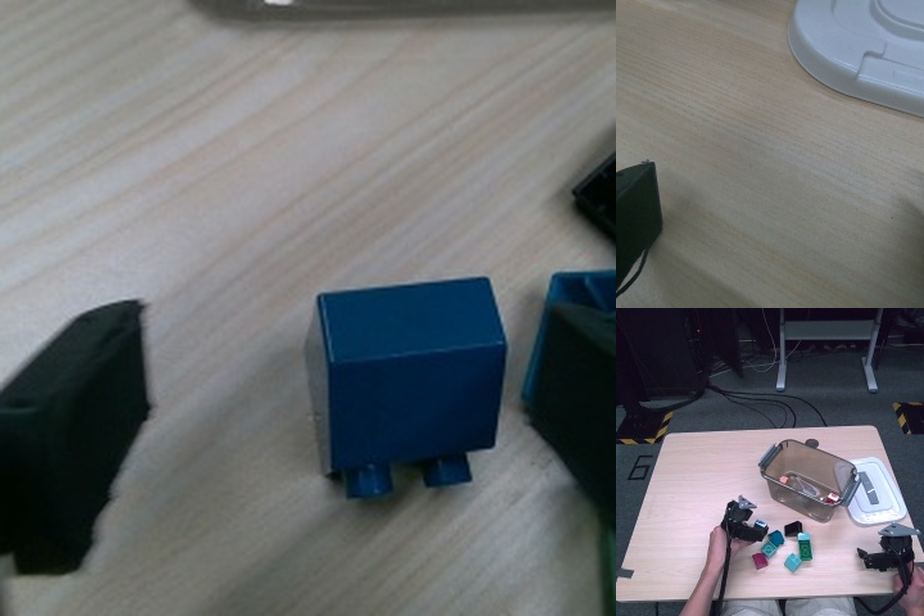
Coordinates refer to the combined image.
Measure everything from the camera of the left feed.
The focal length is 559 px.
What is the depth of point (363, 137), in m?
0.148
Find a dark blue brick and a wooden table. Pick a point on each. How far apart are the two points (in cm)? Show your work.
Dark blue brick: at (406, 373), depth ≈ 9.6 cm
Wooden table: at (9, 155), depth ≈ 14.1 cm
Difference across the image ≈ 10.5 cm
Depth difference = 14.1 - 9.6 = 4.5 cm
Straight-line distance = √(difference across the image² + depth difference²) = √(10.5² + 4.5²) = 11.4 cm
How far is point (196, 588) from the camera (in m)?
0.109
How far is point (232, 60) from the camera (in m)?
0.155
